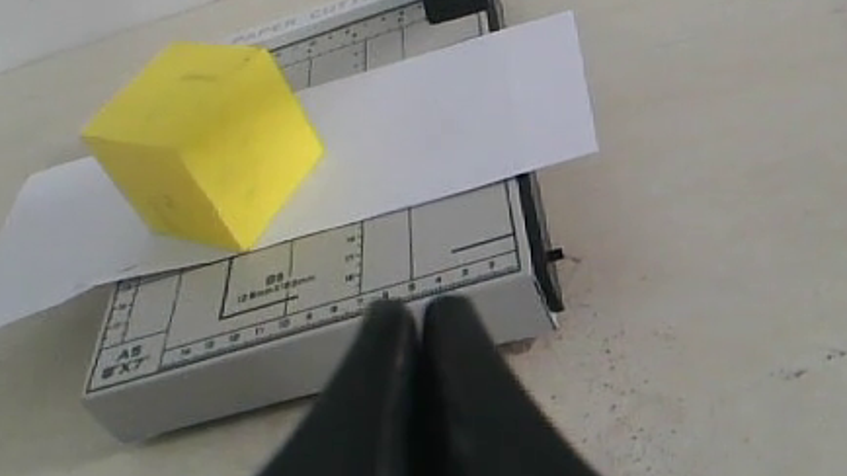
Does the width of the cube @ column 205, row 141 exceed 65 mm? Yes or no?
Yes
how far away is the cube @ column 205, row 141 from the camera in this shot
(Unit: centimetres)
Approx. 36.1 cm
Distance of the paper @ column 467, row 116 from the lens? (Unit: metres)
Approx. 0.403 m
